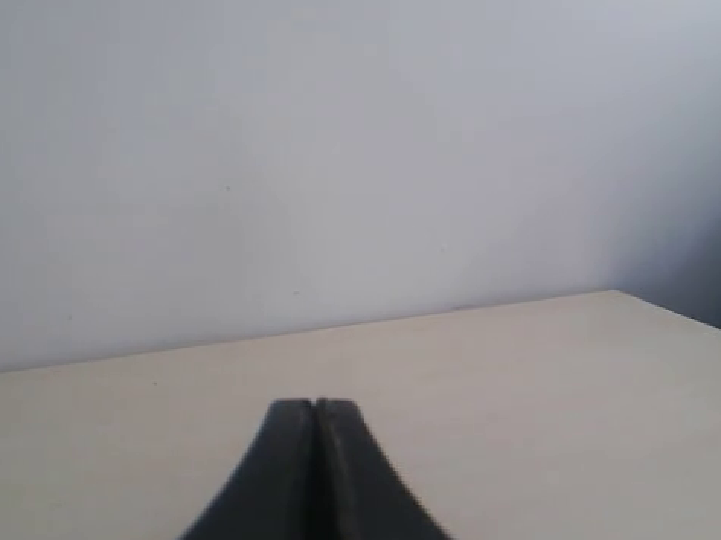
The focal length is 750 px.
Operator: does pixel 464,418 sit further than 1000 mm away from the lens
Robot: no
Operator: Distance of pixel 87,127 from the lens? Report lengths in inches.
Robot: 25.2 in
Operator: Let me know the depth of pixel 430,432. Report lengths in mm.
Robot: 651 mm
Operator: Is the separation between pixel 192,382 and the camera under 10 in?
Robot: no
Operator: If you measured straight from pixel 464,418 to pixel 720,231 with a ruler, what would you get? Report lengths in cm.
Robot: 66.9 cm
